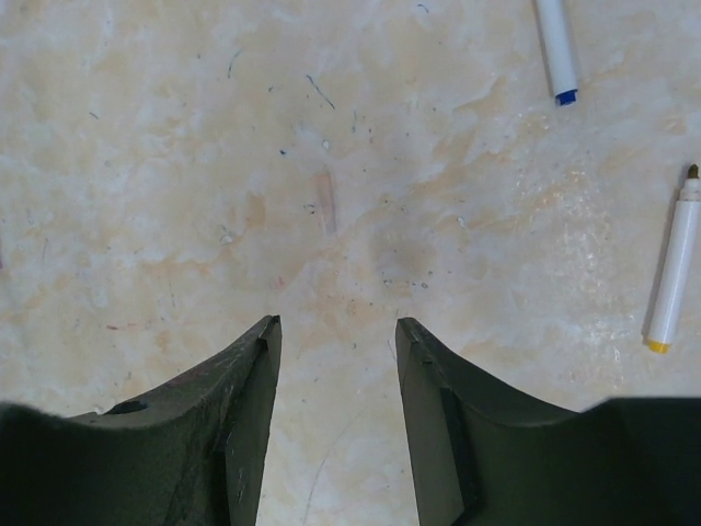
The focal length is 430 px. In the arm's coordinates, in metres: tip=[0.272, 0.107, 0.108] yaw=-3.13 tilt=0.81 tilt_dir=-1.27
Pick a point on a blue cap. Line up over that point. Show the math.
Blue cap: pixel (565, 98)
Going straight down, the gripper lands at: (389, 285)
Error right in the picture ≈ 0.083 m
Error up in the picture ≈ 0.094 m
Picture right, in the arm's axes = (cos(yaw), sin(yaw)) = (cos(-3.13), sin(-3.13)) = (-1.000, -0.012)
Picture up, in the arm's axes = (-sin(yaw), cos(yaw)) = (0.012, -1.000)
Move = error right * picture right + error up * picture up = 0.083 * (-1.000, -0.012) + 0.094 * (0.012, -1.000) = (-0.082, -0.095) m
Target = tip + move = (0.272, 0.107) + (-0.082, -0.095) = (0.190, 0.012) m
Length of the move = sqrt((-0.082)^2 + (-0.095)^2) = 0.125 m
Lined up already (within 0.02 m)? 0.125 >= 0.02, so no
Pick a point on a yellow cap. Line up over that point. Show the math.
Yellow cap: pixel (661, 347)
Going straight down, the gripper lands at: (389, 285)
Error right in the picture ≈ 0.133 m
Error up in the picture ≈ -0.023 m
Picture right, in the arm's axes = (cos(yaw), sin(yaw)) = (cos(-3.13), sin(-3.13)) = (-1.000, -0.012)
Picture up, in the arm's axes = (-sin(yaw), cos(yaw)) = (0.012, -1.000)
Move = error right * picture right + error up * picture up = 0.133 * (-1.000, -0.012) + (-0.023) * (0.012, -1.000) = (-0.133, 0.021) m
Target = tip + move = (0.272, 0.107) + (-0.133, 0.021) = (0.139, 0.128) m
Length of the move = sqrt((-0.133)^2 + 0.021^2) = 0.135 m
Lined up already (within 0.02 m)? 0.135 >= 0.02, so no
